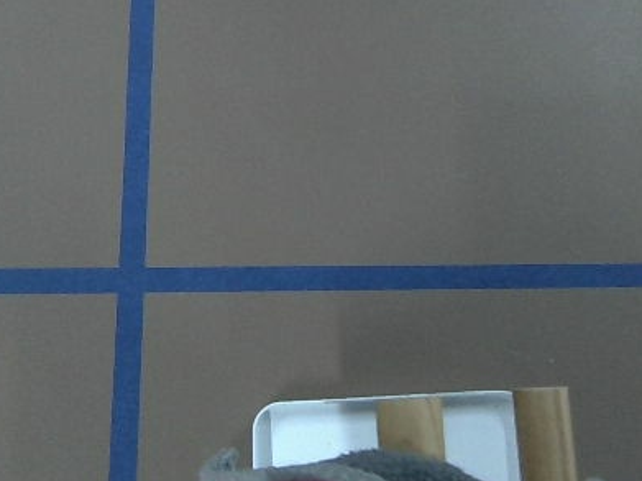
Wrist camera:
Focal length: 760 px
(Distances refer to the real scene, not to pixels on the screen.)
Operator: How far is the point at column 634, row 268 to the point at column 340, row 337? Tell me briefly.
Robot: About 5.0 in.
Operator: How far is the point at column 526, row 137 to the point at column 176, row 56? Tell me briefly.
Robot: About 6.0 in.
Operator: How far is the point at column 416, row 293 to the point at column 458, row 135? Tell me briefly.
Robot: About 2.8 in.
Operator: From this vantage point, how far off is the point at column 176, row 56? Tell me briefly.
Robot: The point at column 176, row 56 sits about 12.6 in away.
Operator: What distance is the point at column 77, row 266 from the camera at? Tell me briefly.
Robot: The point at column 77, row 266 sits about 11.7 in away.
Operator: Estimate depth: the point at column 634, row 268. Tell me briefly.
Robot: 12.4 in or so.
